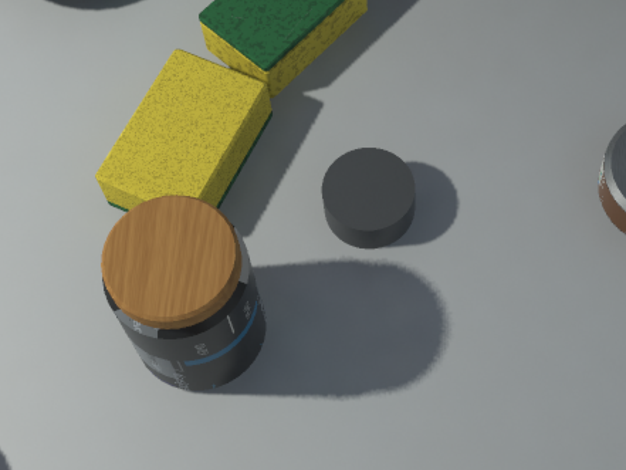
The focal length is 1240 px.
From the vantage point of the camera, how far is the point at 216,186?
0.790 metres

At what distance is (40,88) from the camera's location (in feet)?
2.826

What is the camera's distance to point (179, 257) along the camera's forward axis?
67.1 centimetres

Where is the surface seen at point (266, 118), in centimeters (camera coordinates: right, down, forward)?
(-3.1, -7.8, 82.8)

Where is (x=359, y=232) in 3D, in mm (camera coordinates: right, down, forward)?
(29, -2, 771)

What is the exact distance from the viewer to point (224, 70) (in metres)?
0.811

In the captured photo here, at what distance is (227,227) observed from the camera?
2.221 feet

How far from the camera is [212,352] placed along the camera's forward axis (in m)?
0.704

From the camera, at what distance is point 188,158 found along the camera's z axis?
785mm

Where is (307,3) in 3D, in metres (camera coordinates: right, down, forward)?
(-0.004, -0.155, 0.827)

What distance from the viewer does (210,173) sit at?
77.9cm

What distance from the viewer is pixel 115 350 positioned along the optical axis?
2.545ft
